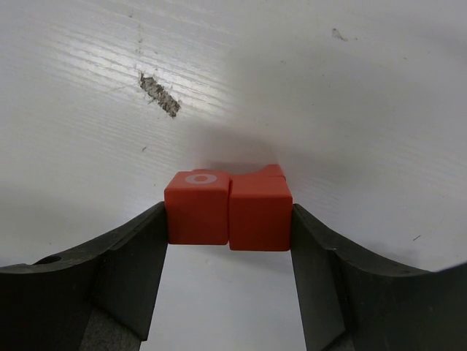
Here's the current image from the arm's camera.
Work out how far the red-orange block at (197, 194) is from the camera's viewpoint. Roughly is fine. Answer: about 13 centimetres
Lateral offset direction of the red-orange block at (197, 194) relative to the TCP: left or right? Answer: left
